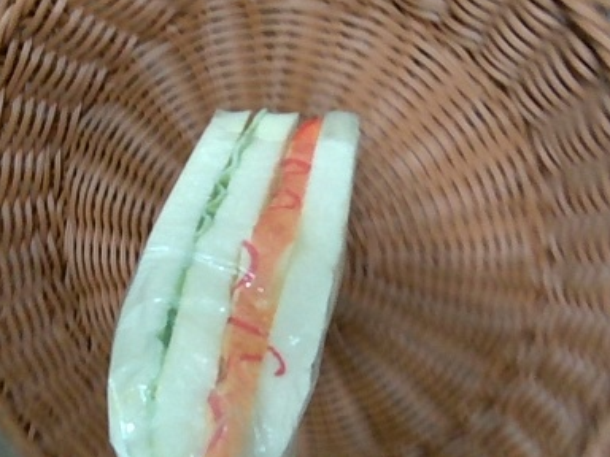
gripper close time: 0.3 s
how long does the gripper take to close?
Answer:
0.3 s
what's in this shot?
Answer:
A plastic-wrapped sandwich with green and orange-red fillings sits in a brown woven basket.
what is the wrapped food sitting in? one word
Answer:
Basket
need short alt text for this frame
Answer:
Wrapped sandwich in a wicker basket
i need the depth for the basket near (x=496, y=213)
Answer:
25.7 cm.
